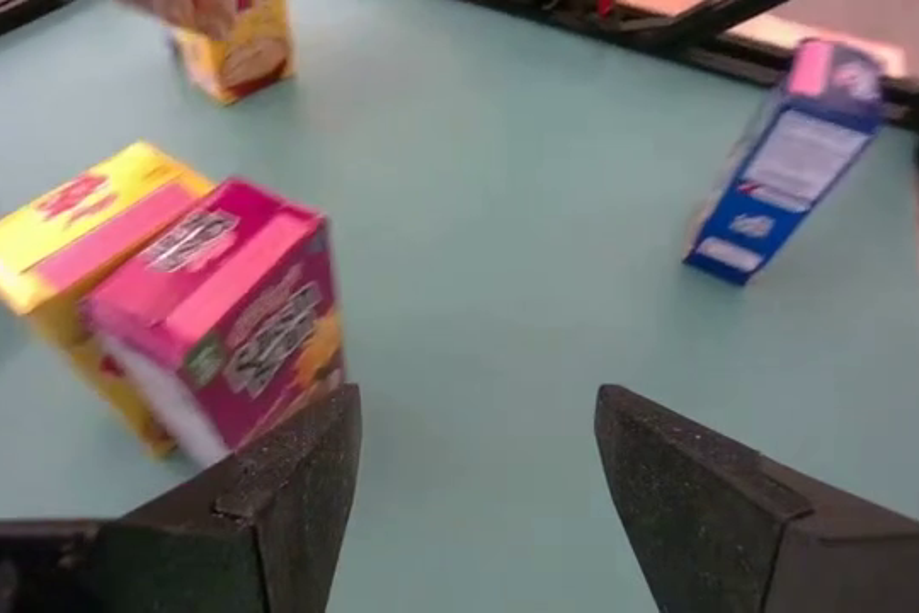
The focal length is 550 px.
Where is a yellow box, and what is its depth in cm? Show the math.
Location: (239, 60)
Endpoints: (189, 71), (290, 31)
Span in pixels = √((290 - 189)² + (71 - 31)²) = 109 px
Real span ≈ 8.3 cm
Depth = focal length · real span / span in pixels = 550 · 8.3 / 109 = 41.9 cm
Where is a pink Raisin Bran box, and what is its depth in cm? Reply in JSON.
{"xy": [211, 314], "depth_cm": 16.3}
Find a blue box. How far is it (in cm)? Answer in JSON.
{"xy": [812, 128], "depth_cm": 26.3}
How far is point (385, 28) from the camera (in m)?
0.506
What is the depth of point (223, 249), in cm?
17.6
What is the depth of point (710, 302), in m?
0.339
